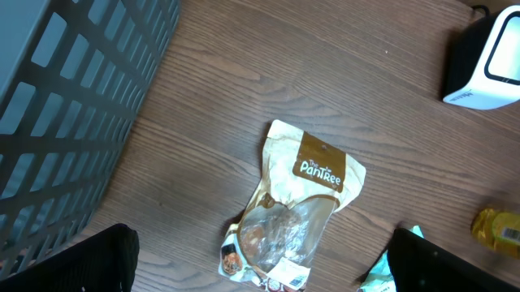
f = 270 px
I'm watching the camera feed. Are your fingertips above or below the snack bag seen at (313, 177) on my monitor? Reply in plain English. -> In the shot, the fingertips are below the snack bag seen at (313, 177).
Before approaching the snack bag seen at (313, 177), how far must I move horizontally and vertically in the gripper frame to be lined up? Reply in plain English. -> To center the snack bag seen at (313, 177) on the tool axis, the gripper moves 6.6 cm to the right and 10.8 cm down.
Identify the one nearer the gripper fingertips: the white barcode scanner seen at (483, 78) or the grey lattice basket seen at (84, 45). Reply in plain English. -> closer: the grey lattice basket
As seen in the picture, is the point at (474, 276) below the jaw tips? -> Yes.
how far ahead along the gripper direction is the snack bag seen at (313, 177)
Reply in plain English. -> Around 21.0 cm forward.
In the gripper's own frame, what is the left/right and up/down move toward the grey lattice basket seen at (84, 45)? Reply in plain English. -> You'd move 11.0 cm to the left and 5.7 cm up.
